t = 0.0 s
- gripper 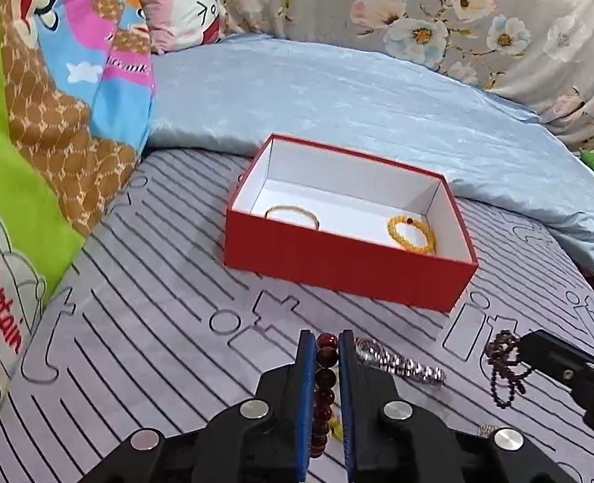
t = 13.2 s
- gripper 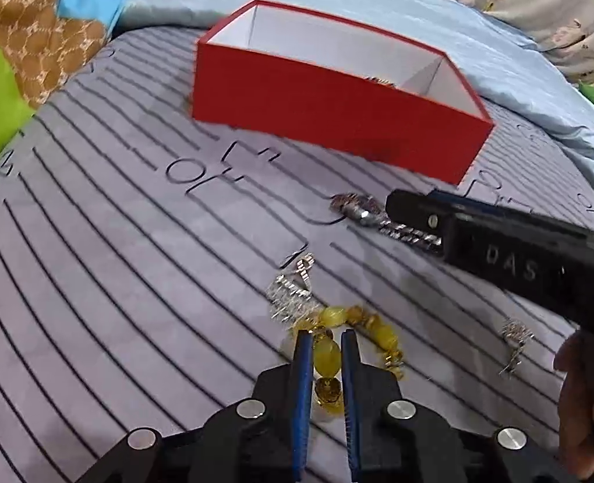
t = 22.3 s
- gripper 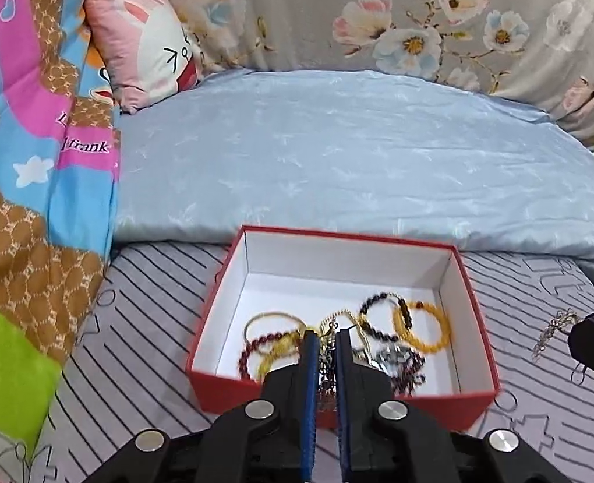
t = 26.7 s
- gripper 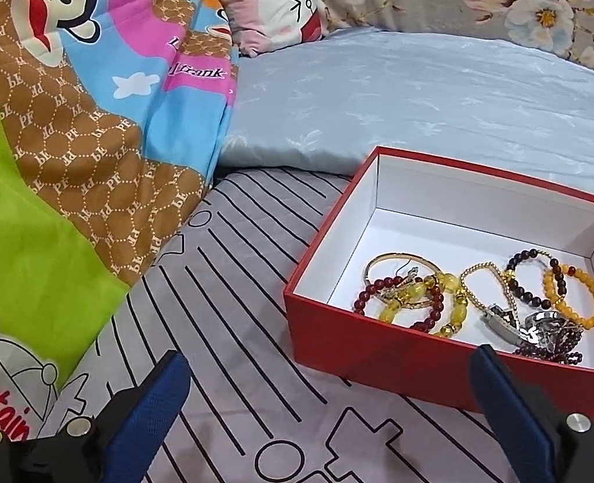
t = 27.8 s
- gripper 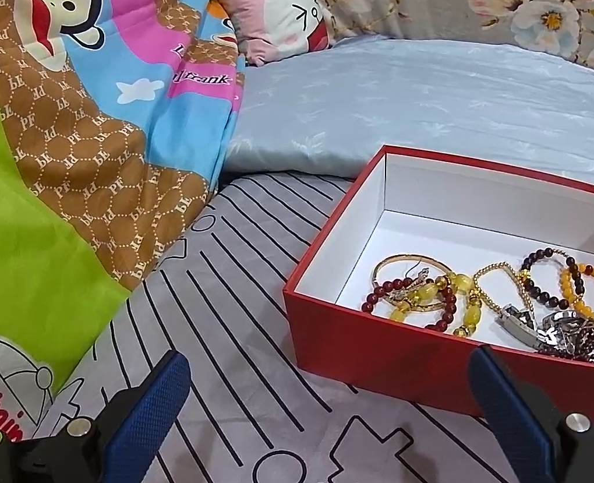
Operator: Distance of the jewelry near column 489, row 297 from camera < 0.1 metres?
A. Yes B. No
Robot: B
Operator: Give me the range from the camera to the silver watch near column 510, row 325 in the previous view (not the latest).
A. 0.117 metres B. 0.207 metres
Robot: B
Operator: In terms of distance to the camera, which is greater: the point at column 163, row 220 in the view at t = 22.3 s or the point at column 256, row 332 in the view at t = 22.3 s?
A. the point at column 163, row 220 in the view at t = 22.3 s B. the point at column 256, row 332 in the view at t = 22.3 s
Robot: A
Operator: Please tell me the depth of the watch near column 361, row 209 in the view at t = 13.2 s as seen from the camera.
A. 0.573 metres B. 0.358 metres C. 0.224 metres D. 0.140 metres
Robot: C
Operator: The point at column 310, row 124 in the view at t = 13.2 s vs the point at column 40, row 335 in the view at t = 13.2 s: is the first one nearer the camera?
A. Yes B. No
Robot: B
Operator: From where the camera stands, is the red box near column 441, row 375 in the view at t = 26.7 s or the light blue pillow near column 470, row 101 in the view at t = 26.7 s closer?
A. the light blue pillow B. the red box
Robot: B
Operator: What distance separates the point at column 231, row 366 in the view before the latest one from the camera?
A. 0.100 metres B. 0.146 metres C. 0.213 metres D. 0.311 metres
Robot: C
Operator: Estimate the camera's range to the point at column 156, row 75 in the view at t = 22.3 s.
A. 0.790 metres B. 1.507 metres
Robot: A
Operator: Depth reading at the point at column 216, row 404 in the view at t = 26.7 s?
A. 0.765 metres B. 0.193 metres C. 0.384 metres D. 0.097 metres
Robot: B
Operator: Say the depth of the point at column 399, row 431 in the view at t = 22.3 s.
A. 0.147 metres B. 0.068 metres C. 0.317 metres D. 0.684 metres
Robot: B
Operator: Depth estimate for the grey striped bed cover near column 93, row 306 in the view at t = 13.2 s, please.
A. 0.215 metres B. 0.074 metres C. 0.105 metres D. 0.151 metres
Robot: D
